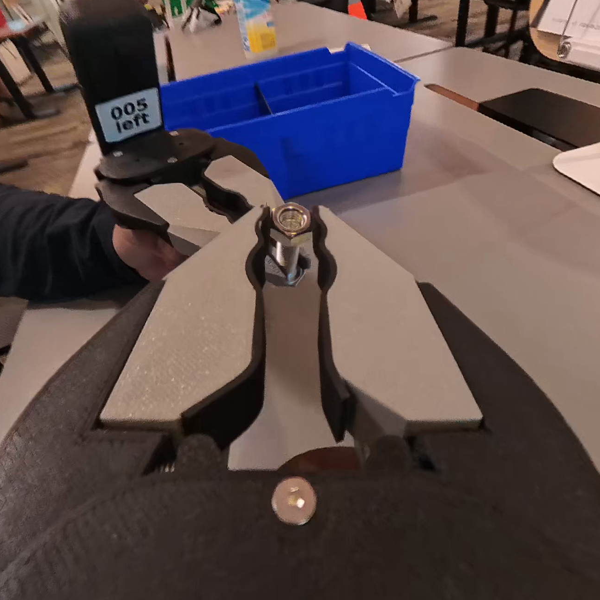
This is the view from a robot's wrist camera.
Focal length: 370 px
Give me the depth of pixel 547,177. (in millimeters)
371 mm
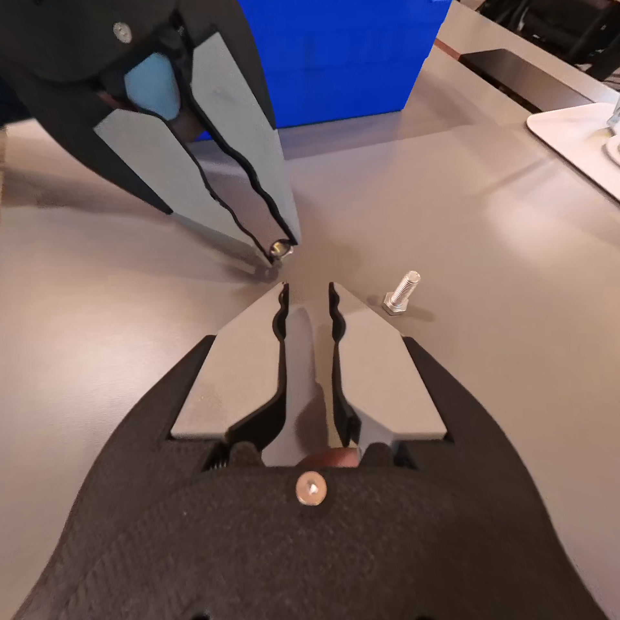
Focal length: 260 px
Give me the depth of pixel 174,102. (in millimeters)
132 mm
